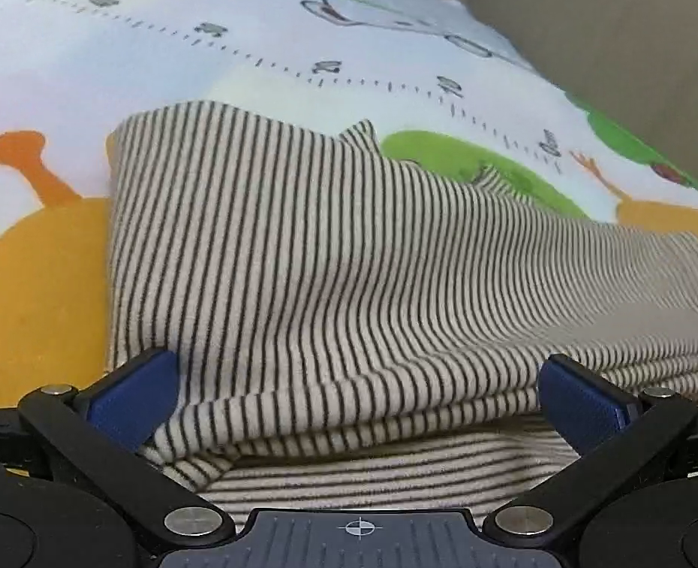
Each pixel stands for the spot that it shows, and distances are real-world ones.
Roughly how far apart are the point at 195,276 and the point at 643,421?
0.107m

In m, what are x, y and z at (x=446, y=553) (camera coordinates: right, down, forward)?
(0.011, 0.031, 0.059)

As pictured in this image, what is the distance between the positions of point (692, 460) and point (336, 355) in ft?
0.286

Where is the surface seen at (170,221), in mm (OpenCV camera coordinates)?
(-47, -16, 143)

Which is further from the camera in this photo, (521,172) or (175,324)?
(521,172)

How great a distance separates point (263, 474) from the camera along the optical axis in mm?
128

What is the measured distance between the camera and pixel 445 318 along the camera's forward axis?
160 mm

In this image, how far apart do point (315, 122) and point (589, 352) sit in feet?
0.678

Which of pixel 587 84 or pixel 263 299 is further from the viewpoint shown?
pixel 587 84

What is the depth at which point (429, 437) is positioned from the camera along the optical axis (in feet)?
0.491

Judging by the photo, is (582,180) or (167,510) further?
(582,180)

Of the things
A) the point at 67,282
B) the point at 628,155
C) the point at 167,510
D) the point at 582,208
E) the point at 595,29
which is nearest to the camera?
the point at 167,510

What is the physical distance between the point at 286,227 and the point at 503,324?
73 millimetres

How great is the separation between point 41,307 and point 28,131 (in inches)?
4.15

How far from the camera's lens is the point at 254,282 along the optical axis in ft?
0.465

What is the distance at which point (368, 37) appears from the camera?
50.0cm

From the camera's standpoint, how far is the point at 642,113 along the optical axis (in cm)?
64.4

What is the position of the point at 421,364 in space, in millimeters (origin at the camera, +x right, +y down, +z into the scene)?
(18, 21, 142)

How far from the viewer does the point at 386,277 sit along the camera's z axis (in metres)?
0.156

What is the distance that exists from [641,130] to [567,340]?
0.600 metres

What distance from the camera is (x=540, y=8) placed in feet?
2.942

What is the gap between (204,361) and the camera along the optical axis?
0.133m

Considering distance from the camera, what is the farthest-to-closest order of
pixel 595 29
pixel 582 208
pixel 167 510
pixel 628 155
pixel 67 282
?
1. pixel 595 29
2. pixel 628 155
3. pixel 582 208
4. pixel 67 282
5. pixel 167 510
